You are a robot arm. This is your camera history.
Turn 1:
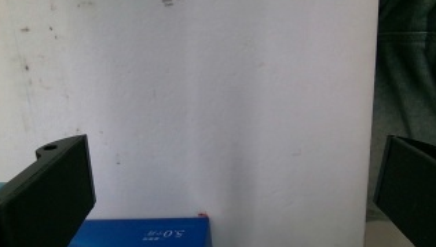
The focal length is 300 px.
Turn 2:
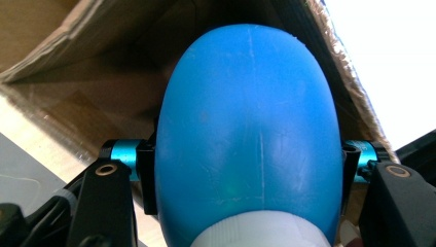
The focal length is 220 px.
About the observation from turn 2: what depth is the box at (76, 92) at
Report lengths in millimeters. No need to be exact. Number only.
93
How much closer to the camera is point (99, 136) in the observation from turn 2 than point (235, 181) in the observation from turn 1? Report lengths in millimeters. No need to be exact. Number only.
188
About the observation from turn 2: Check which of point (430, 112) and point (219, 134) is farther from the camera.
point (430, 112)
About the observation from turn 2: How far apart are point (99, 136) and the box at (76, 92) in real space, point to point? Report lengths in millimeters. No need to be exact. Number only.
26
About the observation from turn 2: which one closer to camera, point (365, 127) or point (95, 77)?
point (365, 127)
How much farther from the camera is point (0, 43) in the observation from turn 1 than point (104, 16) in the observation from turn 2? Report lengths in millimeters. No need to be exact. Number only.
178
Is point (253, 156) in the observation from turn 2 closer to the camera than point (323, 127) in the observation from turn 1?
Yep
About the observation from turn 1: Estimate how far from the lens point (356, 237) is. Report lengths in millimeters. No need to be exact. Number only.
274
